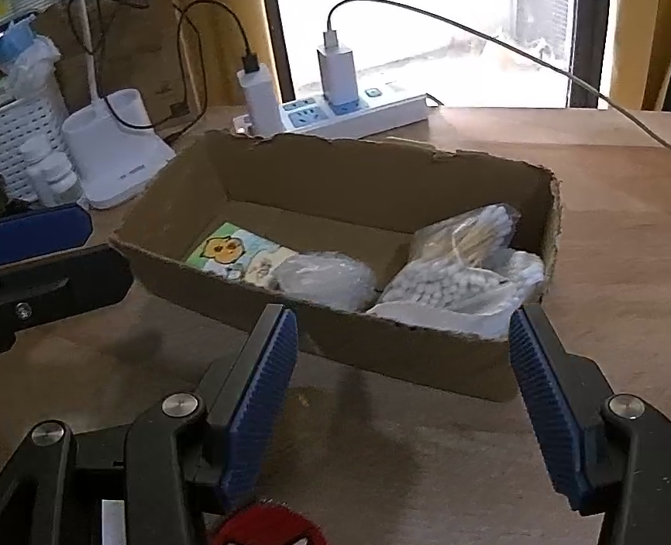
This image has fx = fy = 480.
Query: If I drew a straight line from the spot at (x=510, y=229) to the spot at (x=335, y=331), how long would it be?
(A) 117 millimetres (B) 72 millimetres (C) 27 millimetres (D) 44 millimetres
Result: A
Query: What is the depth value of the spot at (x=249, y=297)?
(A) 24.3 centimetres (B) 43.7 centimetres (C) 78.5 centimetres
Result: A
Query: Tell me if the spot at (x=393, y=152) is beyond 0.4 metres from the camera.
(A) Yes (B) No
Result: B
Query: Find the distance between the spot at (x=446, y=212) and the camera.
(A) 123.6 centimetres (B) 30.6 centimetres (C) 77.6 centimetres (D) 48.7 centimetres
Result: B
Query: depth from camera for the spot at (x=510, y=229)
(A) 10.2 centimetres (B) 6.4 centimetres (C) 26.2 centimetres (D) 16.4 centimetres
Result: C
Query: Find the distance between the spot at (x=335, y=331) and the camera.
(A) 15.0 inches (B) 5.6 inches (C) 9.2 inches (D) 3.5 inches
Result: C
